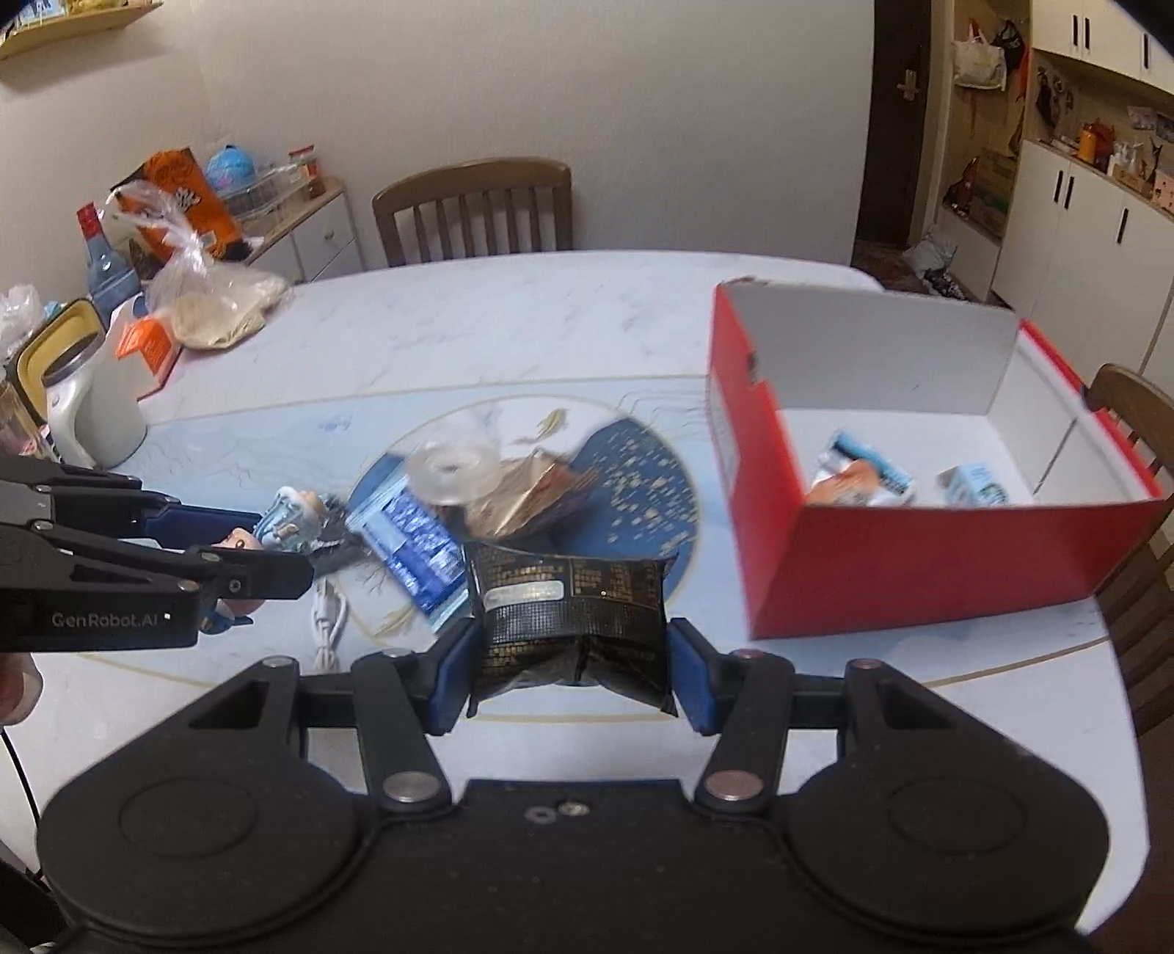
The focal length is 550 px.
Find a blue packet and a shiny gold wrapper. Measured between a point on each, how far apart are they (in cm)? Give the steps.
Blue packet: at (413, 544), depth ~ 29.7 cm
Shiny gold wrapper: at (536, 481), depth ~ 29.9 cm
Difference in the image plane ~ 7.7 cm
Depth difference = 29.9 - 29.7 = 0.2 cm
Total distance = sqrt(difference in the image plane**2 + depth difference**2) = sqrt(7.7**2 + 0.2**2) = 7.7 cm
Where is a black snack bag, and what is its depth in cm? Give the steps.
Position in the image: (560, 621)
Edge pixels: (482, 628), (665, 627)
Span in the image = sqrt((665 - 482)**2 + (628 - 627)**2) = 183 px
True span ~ 4.3 cm
Depth = focal length * true span / span in the image = 550 * 4.3 / 183 = 12.9 cm
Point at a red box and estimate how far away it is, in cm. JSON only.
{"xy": [939, 382], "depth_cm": 35.3}
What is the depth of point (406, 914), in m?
0.039
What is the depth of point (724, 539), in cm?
30.9
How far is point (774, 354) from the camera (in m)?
0.357
